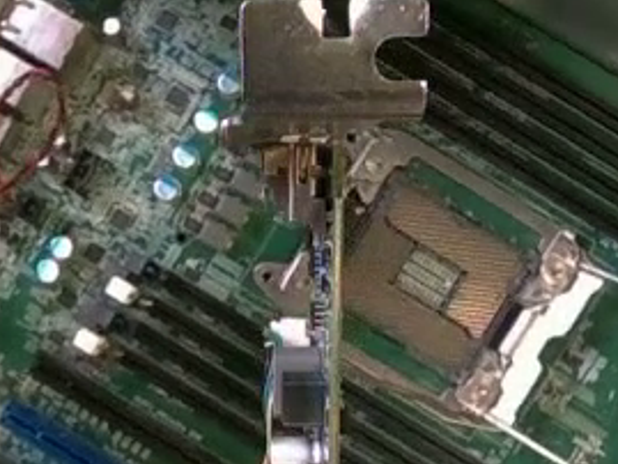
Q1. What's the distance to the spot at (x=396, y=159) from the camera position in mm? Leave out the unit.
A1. 314

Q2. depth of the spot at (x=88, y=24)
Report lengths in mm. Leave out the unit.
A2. 313

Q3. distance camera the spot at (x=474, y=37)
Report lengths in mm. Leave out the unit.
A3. 318

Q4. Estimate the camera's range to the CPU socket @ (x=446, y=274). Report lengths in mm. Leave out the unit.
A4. 315

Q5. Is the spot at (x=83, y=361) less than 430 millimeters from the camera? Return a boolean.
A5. true

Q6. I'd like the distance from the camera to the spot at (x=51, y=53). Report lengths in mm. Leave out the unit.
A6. 285

